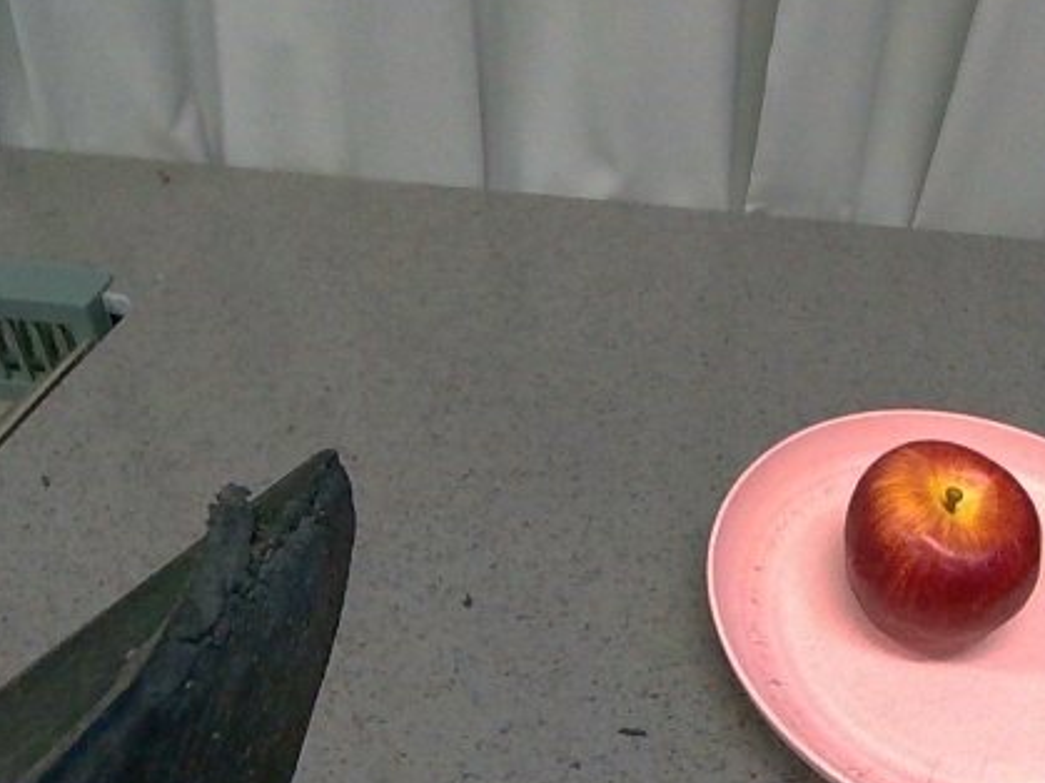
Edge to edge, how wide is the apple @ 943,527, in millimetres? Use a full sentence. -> The real-world width of the apple @ 943,527 is close to 79 mm.
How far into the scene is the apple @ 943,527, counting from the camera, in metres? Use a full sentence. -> The range from the camera to the apple @ 943,527 is 0.390 m.
